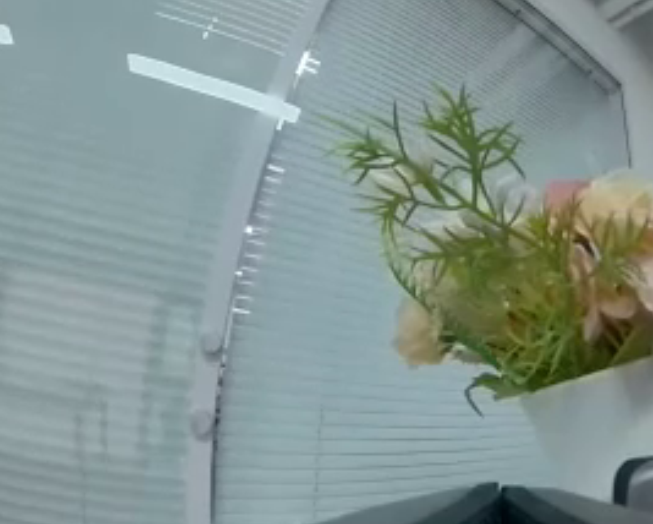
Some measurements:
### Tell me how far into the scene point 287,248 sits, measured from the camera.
642 mm

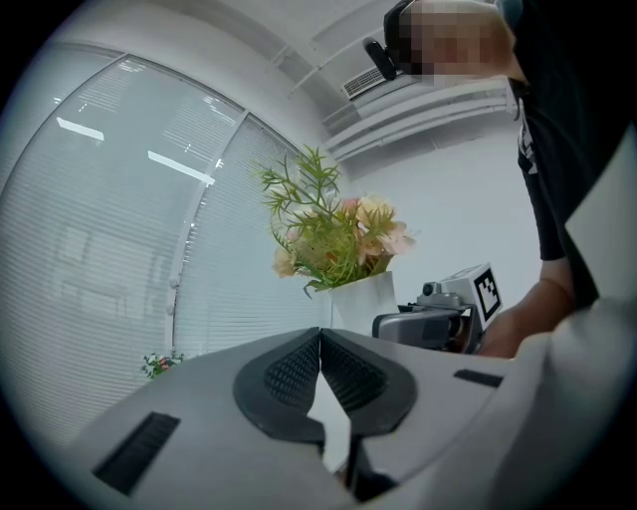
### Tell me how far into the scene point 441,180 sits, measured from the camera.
1131 mm

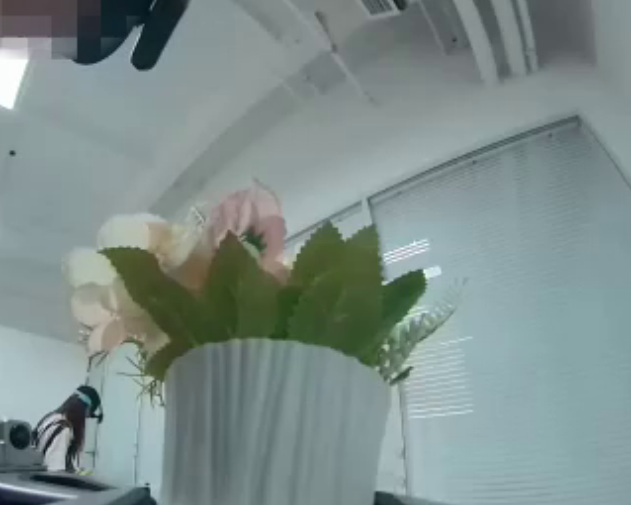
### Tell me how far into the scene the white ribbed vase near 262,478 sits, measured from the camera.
51 mm

